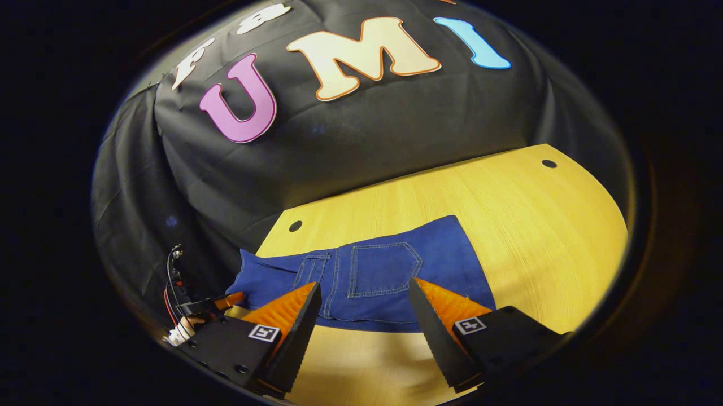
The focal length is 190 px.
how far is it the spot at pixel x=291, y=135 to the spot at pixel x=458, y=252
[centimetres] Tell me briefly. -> Approximately 54.8 centimeters.
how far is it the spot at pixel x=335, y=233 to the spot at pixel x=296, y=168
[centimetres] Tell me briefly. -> Approximately 28.5 centimeters.
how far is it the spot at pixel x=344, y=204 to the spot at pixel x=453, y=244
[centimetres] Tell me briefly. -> Approximately 39.2 centimeters.
